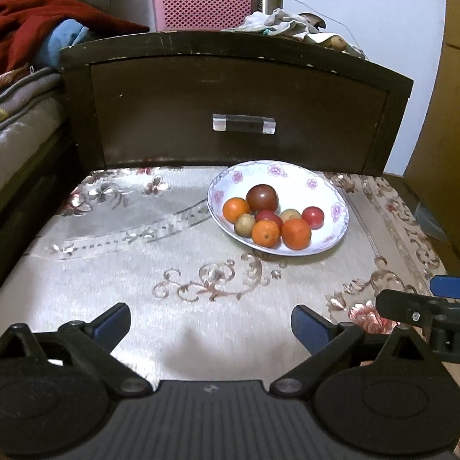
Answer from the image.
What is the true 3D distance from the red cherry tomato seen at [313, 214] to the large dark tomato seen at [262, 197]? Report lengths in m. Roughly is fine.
~0.07 m.
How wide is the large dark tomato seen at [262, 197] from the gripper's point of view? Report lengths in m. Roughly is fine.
~0.04 m.
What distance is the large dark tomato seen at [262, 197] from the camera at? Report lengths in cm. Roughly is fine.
~31 cm.
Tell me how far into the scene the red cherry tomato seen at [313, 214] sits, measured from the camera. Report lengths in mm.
~305 mm.
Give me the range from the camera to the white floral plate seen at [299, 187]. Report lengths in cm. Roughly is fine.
~36 cm.
